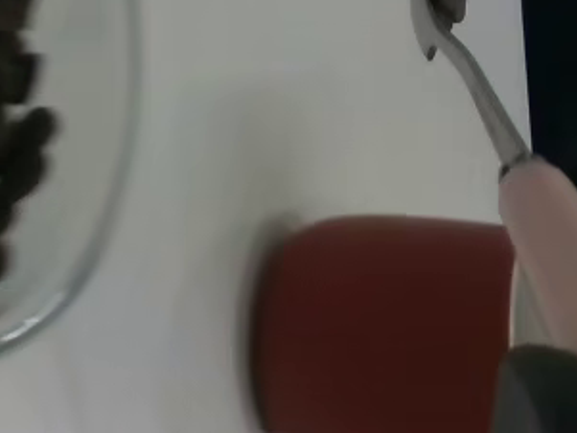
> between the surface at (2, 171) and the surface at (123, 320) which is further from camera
The surface at (123, 320)
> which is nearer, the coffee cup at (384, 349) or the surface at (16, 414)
The surface at (16, 414)
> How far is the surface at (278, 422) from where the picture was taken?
~40.4 cm
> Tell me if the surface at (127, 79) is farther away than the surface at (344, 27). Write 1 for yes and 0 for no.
0
